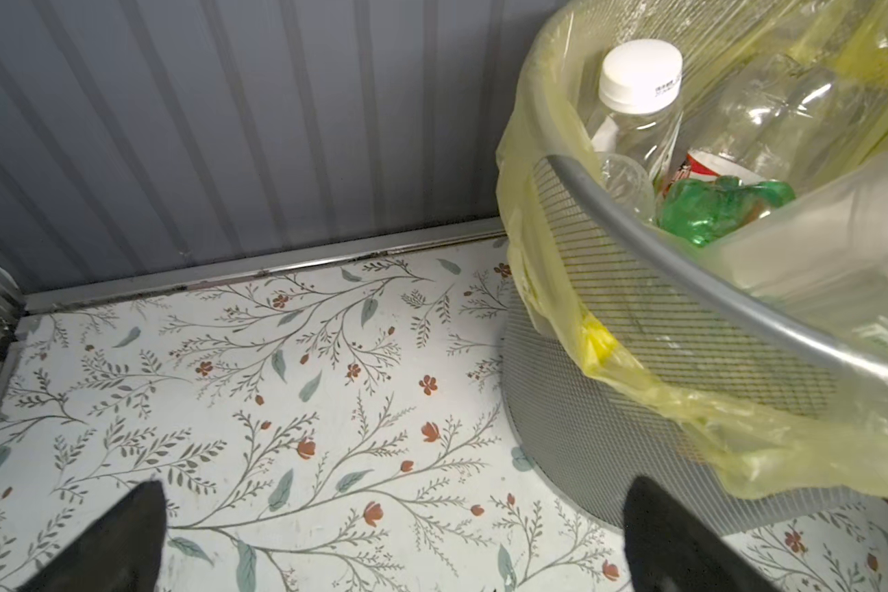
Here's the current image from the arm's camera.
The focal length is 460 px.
Only counting the approach direction, the bin at column 659, row 321 is forward of the fingertip plane by 0.07 meters.
Centering the tool tip on the bin at column 659, row 321 calls for a sideways translation of 0.10 meters right.
